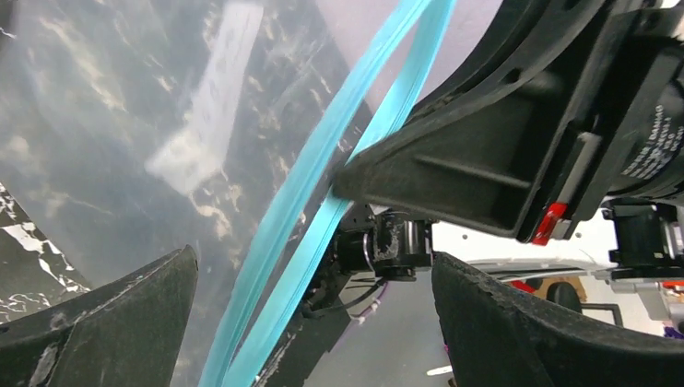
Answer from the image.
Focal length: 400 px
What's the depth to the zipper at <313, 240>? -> Its depth is about 17.3 cm.
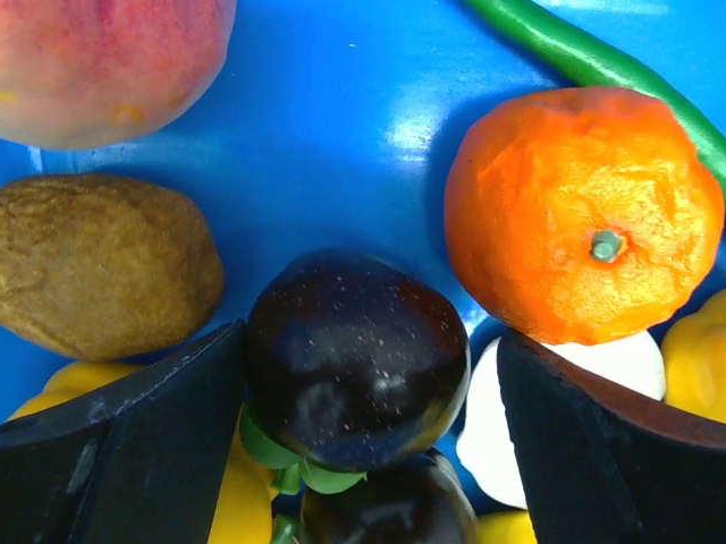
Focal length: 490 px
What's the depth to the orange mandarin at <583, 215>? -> Its depth is about 10.9 cm.
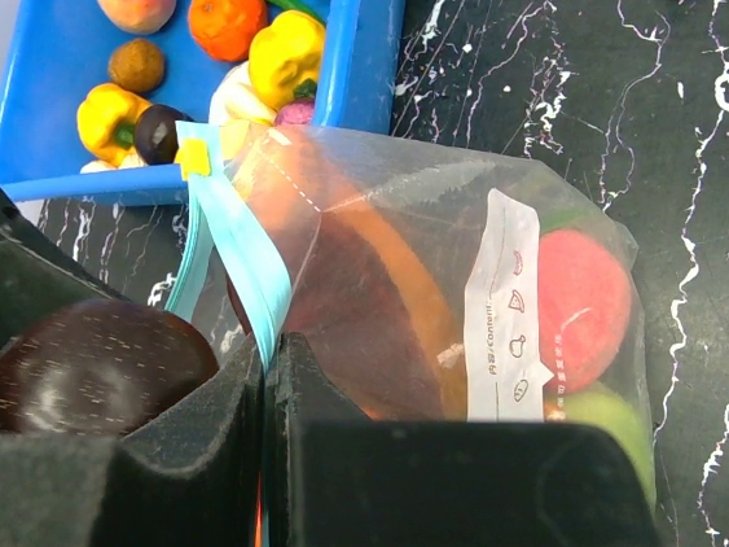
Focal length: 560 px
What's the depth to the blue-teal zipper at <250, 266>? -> Its depth is about 13.5 cm.
